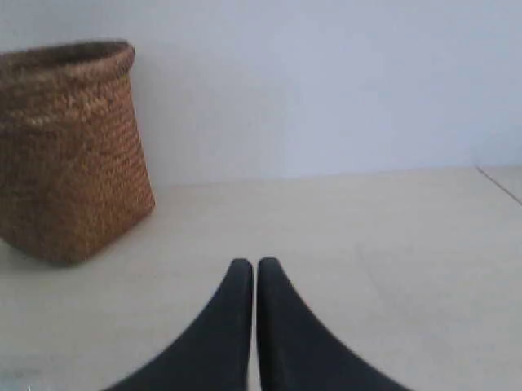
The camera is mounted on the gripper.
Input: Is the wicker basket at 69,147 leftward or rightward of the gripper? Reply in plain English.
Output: Relative to the end effector, the wicker basket at 69,147 falls on the left.
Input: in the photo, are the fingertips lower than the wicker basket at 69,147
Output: Yes.
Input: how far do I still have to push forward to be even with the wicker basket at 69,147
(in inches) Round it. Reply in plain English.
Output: Projected onto the approach axis, the distance from the fingertips to the wicker basket at 69,147 comes to 13 inches.
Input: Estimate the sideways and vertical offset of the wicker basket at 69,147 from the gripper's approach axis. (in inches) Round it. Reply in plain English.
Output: The alignment correction needed for the wicker basket at 69,147 in the tool frame is 8 inches to the left and 2 inches down.
